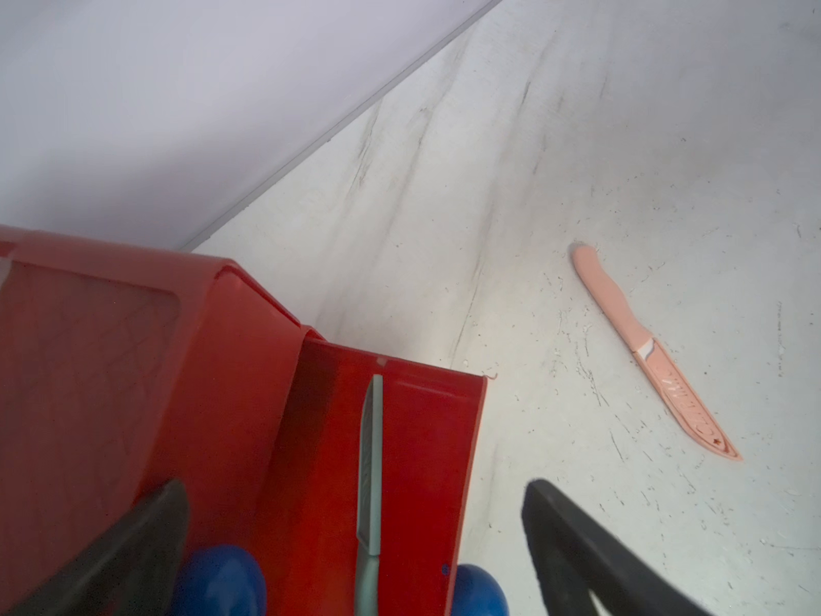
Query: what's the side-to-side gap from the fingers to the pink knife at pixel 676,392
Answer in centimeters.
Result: Right: 23.1 cm
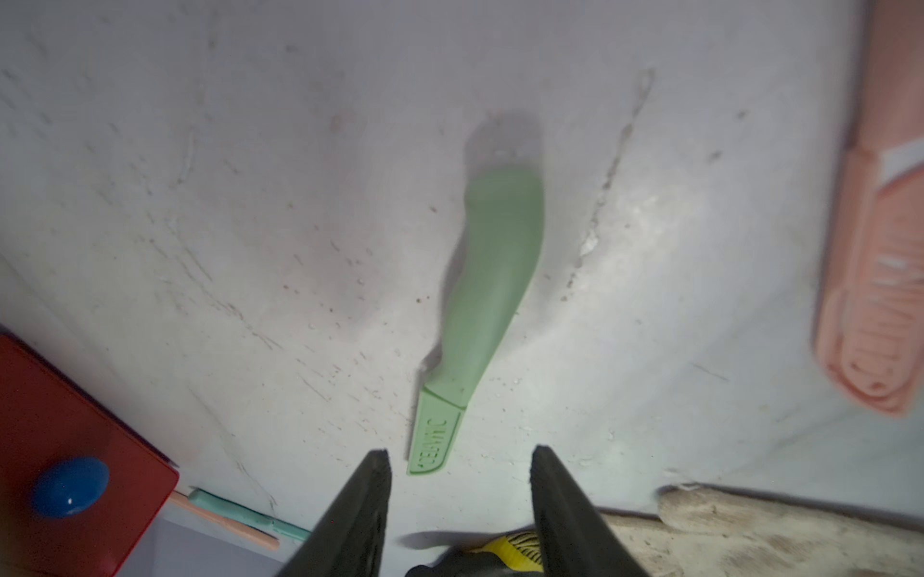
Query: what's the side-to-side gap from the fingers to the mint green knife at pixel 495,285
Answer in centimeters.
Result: Right: 1.0 cm
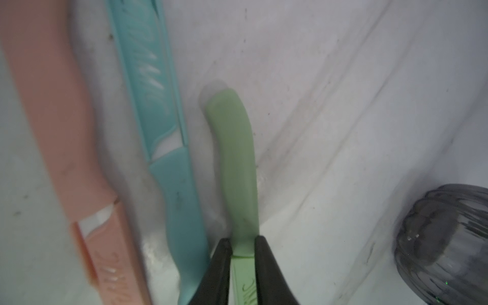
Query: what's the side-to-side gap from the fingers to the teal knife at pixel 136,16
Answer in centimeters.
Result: Left: 4.1 cm
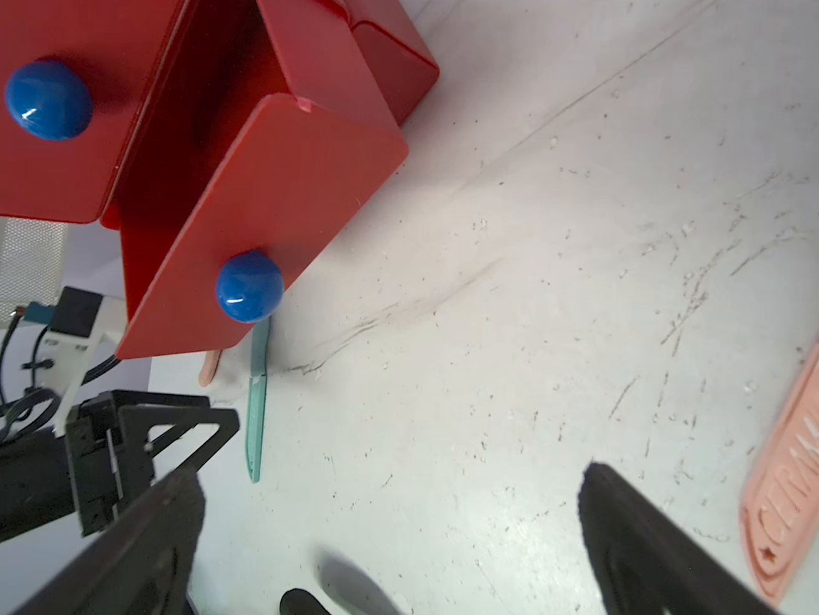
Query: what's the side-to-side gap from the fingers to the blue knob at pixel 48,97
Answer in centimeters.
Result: Left: 14.1 cm
